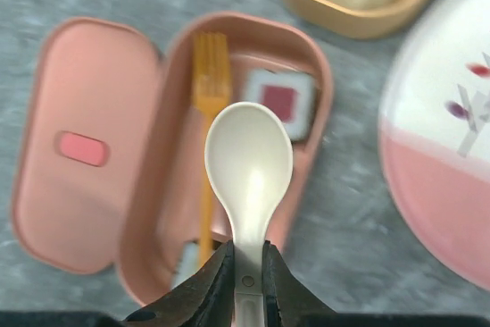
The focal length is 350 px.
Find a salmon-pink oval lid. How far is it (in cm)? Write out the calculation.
Position in the image: (90, 121)
Edge pixels: (61, 268), (109, 22)
Size in the image = √((109 − 61)² + (268 − 22)²) = 251 px
Actual size ≈ 18.9 cm
Depth = focal length × actual size / size in the image = 350 × 18.9 / 251 = 26.4 cm
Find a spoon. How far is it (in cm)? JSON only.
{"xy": [247, 146], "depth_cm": 13.4}
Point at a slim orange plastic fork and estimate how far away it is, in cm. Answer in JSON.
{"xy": [211, 62], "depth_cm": 22.0}
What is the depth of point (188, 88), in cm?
23.4
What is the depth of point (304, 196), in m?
0.243
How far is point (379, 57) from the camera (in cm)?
22.7
